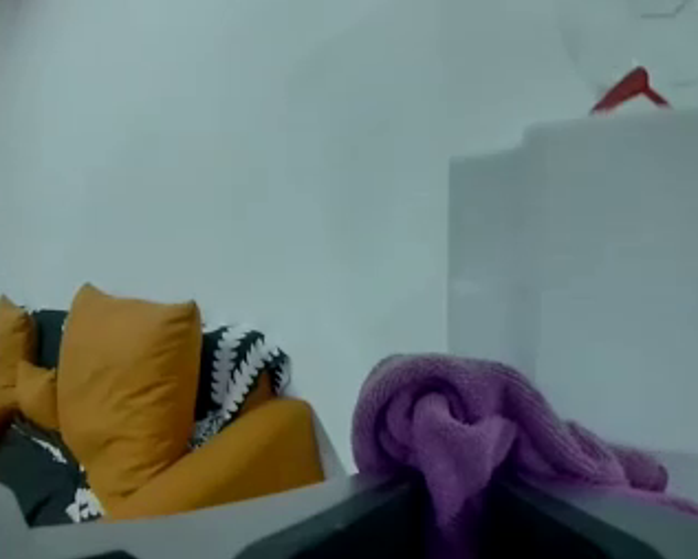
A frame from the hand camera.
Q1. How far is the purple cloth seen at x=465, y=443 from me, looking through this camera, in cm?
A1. Estimated at 8.5 centimetres.

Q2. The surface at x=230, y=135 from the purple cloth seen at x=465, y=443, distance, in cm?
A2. Straight line: 63.6 centimetres.

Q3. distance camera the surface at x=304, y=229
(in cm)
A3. It's 54.1 centimetres away.

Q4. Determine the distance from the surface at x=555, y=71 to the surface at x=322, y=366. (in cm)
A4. I get 56.5 centimetres.

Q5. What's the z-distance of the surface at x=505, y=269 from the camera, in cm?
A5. Maybe 37.4 centimetres.

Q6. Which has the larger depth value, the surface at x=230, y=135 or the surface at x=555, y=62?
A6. My answer is the surface at x=230, y=135.

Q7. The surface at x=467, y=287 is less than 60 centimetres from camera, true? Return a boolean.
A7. true

